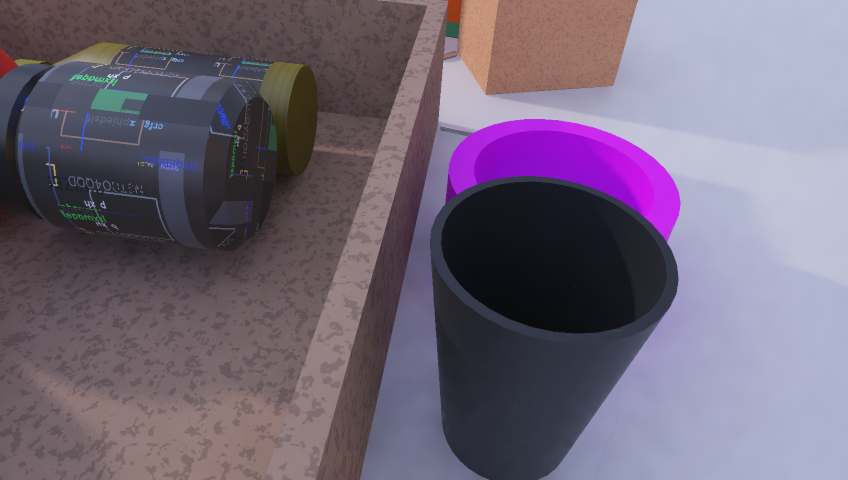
[request] How far is pixel [785, 232] located from the cup at [545, 283] in mm? Number only.
[reply] 184
[request] Is the jar at [137, 153] less than 100 mm from the camera? Yes or no?
[reply] no
[request] How much depth separates the cup at [545, 283] from pixel [785, 232] in mm? Number only.
[reply] 108
